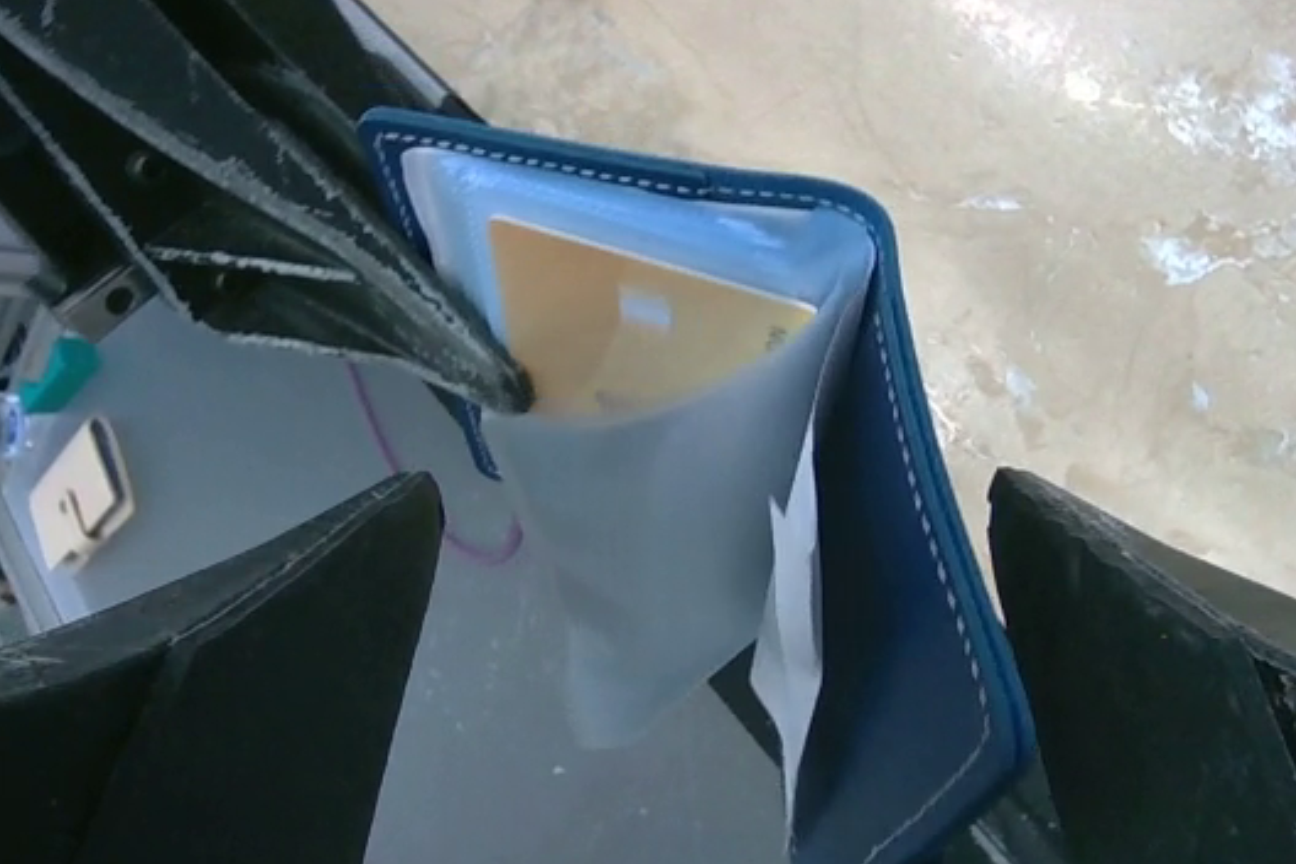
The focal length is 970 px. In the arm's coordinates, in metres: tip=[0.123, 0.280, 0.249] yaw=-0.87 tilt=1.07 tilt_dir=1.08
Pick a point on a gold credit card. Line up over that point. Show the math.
Gold credit card: pixel (617, 332)
Where the gripper would land: (747, 491)
Offset right in the image ≈ -0.012 m
Offset up in the image ≈ 0.026 m
Image right, in the arm's axes = (cos(yaw), sin(yaw)) = (cos(-0.87), sin(-0.87)) = (0.645, -0.764)
Image up, in the arm's axes = (-sin(yaw), cos(yaw)) = (0.764, 0.645)
Move = offset right × image right + offset up × image up = -0.012 × (0.645, -0.764) + 0.026 × (0.764, 0.645) = (0.012, 0.026) m
Goal = tip + move = (0.123, 0.280) + (0.012, 0.026) = (0.135, 0.306) m
Distance to move = √(0.012² + 0.026²) = 0.029 m
Already lined up (within 0.02 m)? 0.029 ≥ 0.02, so no
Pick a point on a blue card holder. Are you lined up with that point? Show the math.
Blue card holder: pixel (924, 732)
Where the gripper would land: (747, 491)
Offset right in the image ≈ 0.039 m
Offset up in the image ≈ -0.026 m
Image right, in the arm's axes = (cos(yaw), sin(yaw)) = (cos(-0.87), sin(-0.87)) = (0.645, -0.764)
Image up, in the arm's axes = (-sin(yaw), cos(yaw)) = (0.764, 0.645)
Move = offset right × image right + offset up × image up = 0.039 × (0.645, -0.764) + (-0.026) × (0.764, 0.645) = (0.005, -0.047) m
Goal = tip + move = (0.123, 0.280) + (0.005, -0.047) = (0.128, 0.233) m
Distance to move = √(0.005² + (-0.047)²) = 0.047 m
Lined up (within 0.02 m)? 0.047 ≥ 0.02, so no
